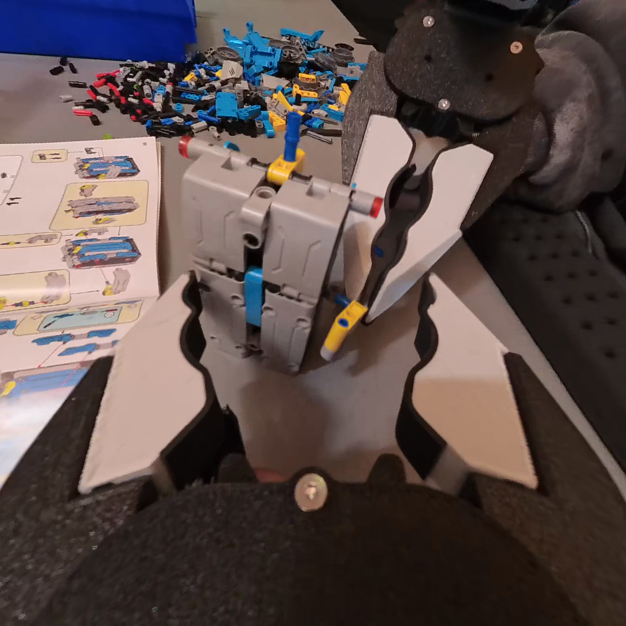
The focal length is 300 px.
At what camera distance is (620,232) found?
273 mm

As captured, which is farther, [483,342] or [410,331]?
[410,331]

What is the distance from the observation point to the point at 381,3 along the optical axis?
1.01m

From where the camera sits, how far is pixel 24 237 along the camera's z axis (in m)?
0.20

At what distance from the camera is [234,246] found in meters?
0.11

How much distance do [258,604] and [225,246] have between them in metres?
0.10

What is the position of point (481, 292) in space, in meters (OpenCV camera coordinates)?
(0.137, -0.018, 0.243)

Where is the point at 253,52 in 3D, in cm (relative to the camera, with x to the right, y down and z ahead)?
(-8.5, -36.9, 40.5)

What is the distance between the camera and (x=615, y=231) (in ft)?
0.91

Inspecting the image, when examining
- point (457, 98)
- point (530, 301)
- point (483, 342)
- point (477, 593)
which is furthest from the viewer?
point (530, 301)

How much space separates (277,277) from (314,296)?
0.054 ft

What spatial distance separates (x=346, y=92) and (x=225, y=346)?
1.307 ft

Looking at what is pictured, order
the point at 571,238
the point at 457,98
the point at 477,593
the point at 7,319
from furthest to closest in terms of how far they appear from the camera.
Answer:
the point at 571,238
the point at 7,319
the point at 457,98
the point at 477,593

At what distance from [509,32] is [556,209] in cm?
19.3

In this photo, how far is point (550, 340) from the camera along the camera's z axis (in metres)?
0.21

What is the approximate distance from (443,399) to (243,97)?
39.3 cm

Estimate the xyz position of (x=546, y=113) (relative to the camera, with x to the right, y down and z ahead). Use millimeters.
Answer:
(182, -157, 226)

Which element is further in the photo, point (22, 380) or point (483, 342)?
point (22, 380)

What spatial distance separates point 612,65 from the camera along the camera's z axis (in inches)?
8.78

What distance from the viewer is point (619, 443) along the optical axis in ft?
0.60

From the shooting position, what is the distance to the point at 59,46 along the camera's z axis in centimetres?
34.4

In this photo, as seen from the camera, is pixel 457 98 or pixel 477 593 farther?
pixel 457 98

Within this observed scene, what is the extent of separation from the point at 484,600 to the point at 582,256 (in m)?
0.31
